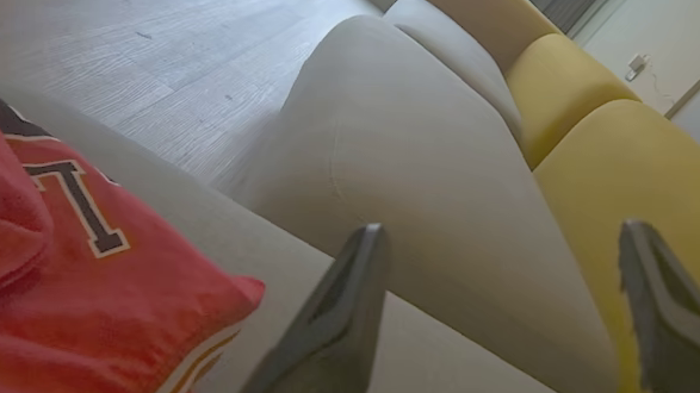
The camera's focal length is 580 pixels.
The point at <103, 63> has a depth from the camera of 130 centimetres.
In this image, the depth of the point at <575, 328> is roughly 81 centimetres.
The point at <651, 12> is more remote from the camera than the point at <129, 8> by 101 centimetres.
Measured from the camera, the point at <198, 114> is 137 centimetres away.
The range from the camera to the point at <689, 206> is 100 centimetres.
